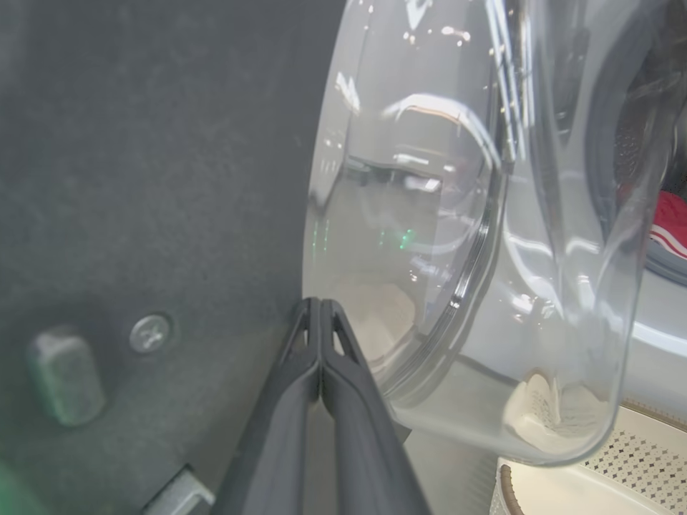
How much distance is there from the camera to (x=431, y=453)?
1.668 ft

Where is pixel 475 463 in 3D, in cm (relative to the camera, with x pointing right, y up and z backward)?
(19.1, -30.0, -49.4)

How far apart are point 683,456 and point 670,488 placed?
0.059 m

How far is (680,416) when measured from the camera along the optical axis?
1.363ft

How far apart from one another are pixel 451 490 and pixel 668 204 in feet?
1.461

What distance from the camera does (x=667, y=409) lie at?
1.379ft

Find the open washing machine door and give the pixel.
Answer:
[421, 210]

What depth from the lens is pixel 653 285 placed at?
1.265 feet

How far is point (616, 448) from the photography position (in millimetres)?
453

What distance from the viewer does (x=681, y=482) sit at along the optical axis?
0.417 meters

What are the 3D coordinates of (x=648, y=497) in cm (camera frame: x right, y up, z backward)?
(40.9, -32.1, -44.5)

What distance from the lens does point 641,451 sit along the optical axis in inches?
17.17

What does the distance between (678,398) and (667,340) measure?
0.082 meters

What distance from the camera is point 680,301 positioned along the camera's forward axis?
1.235 feet
